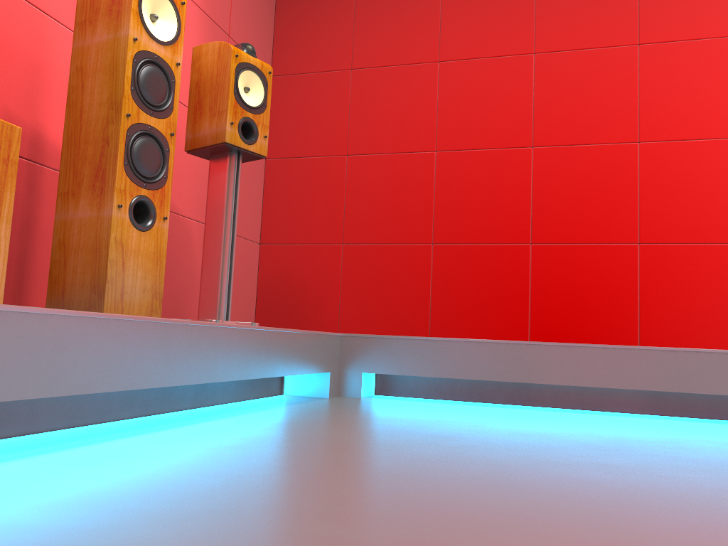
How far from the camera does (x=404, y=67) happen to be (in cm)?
347

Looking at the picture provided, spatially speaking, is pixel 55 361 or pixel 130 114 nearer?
pixel 55 361

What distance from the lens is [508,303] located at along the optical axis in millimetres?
3158

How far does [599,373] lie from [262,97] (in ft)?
5.23

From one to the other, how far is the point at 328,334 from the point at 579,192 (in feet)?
5.03

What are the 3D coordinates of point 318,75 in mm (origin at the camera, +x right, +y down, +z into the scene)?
(-264, -1138, 3623)

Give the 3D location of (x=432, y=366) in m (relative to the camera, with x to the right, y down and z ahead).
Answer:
(0.26, 0.36, 2.43)

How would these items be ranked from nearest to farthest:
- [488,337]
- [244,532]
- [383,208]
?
[244,532]
[488,337]
[383,208]

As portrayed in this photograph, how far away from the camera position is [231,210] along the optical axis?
7.45 ft

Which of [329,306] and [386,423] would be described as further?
[329,306]

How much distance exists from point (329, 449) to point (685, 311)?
89.4 inches

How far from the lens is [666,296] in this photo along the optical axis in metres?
2.95

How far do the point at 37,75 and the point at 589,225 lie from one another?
244 centimetres

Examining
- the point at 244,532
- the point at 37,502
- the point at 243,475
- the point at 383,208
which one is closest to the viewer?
the point at 244,532

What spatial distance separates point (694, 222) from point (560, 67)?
1014 millimetres

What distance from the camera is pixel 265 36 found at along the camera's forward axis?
3637mm

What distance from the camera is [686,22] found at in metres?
3.07

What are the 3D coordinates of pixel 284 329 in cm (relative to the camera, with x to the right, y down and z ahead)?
(-25, 18, 203)

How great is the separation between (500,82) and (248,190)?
4.80 ft

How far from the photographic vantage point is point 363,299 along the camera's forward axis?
11.1 ft

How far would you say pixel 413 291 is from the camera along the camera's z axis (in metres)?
3.31

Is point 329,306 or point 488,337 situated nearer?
point 488,337

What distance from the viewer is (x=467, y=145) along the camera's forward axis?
3.32 m
